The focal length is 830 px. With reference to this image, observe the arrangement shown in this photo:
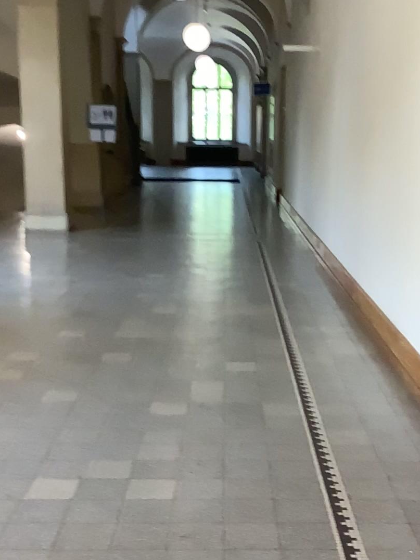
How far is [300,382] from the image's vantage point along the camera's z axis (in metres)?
4.63

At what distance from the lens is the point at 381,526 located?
3026 millimetres

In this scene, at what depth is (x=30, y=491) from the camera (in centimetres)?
332

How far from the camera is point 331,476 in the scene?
3.47 m

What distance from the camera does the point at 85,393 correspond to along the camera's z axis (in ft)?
14.6

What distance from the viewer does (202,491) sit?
3329 millimetres

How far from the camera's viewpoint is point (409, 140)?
4697 mm

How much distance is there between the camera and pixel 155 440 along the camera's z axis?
3.84 m
